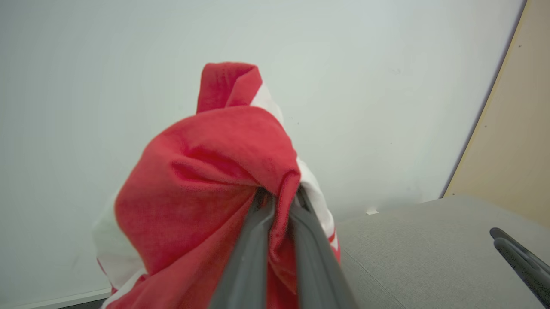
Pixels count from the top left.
If I drew a straight line from pixel (329, 112) to pixel (66, 75), how long would it be, in cm? Leave out the unit.
Answer:
71
Which is farther away in this picture, pixel (447, 15) or pixel (450, 168)?
Answer:
pixel (450, 168)
Report the depth value at pixel (66, 75). Report lengths in cm. Leave out the unit.
Answer:
40
Is pixel (329, 112) out past 160 cm from the camera? True or false?
Answer:
False.
From the camera, how far is pixel (99, 151), in cm? Leave out the unit.
Answer:
48
So how far away from us is pixel (449, 295) in this picture, in cm? Leave out the unit.
Answer:
43
Along the viewing direction, how far away is pixel (186, 62), in cm? Leave out the unit.
Answer:
49
How far are pixel (186, 62) and pixel (447, 15) from each other, in cm? Leave out the unit.
Answer:
108
